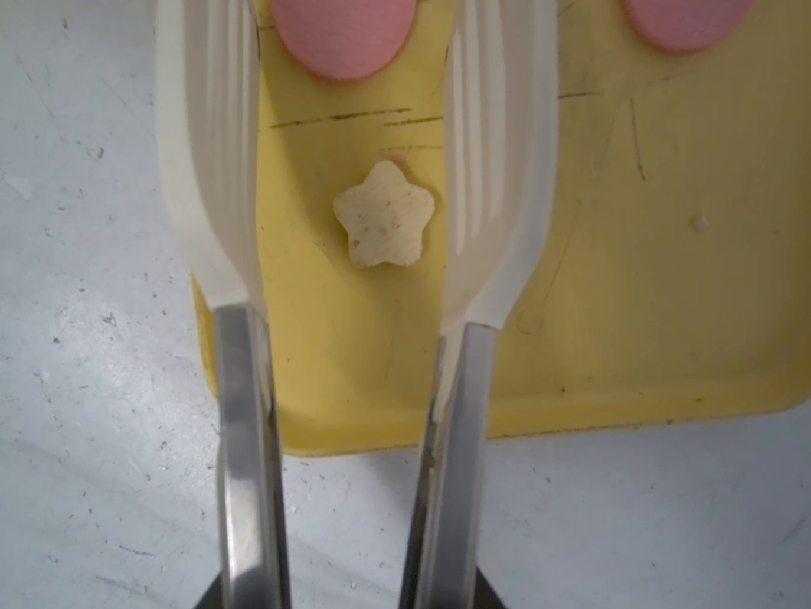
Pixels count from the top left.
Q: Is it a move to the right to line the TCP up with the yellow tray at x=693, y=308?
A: yes
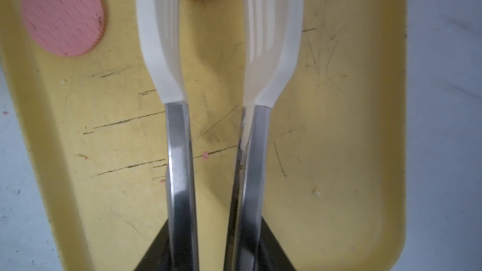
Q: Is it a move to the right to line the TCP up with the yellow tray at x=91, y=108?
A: no
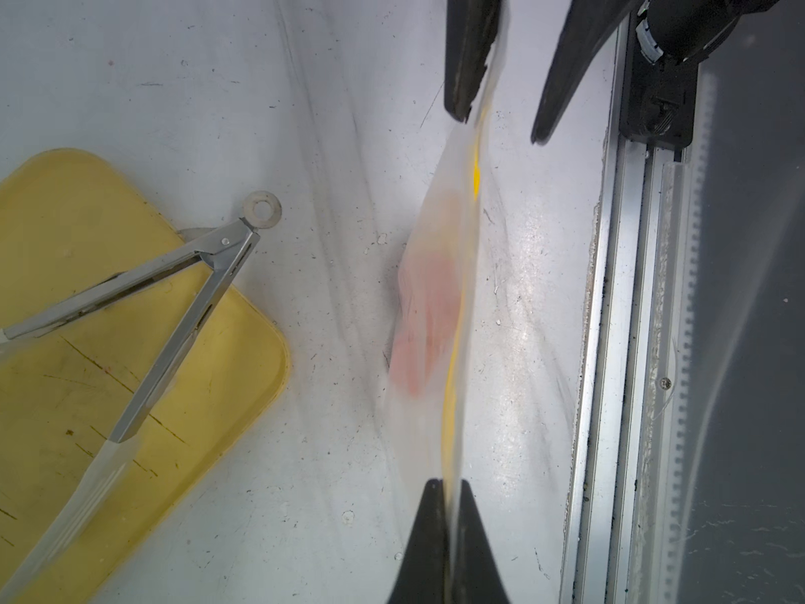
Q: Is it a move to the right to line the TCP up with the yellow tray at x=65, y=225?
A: no
